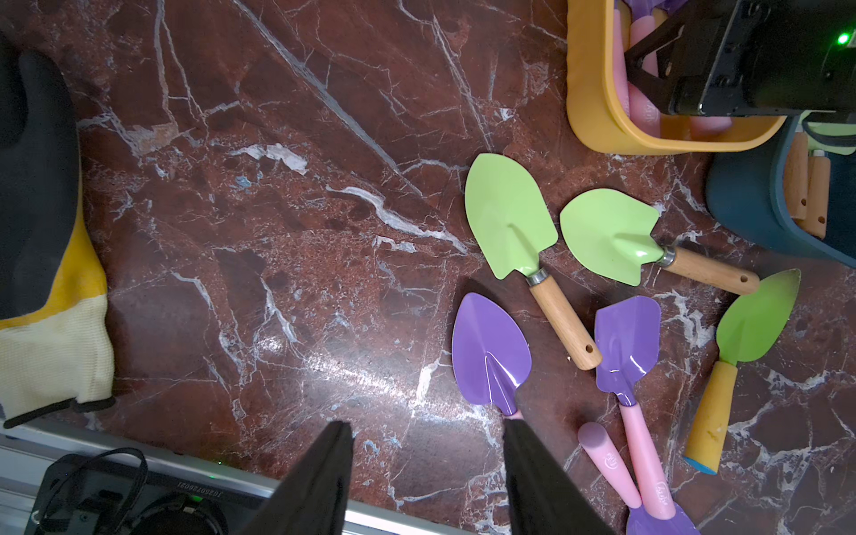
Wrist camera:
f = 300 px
If crop_x is updated from the yellow handle's center x to the purple shovel's center x, does the crop move toward the right or left? left
To correct an aim that landed on the purple shovel when the yellow handle was the target, which way in the image should it move, left or right? right
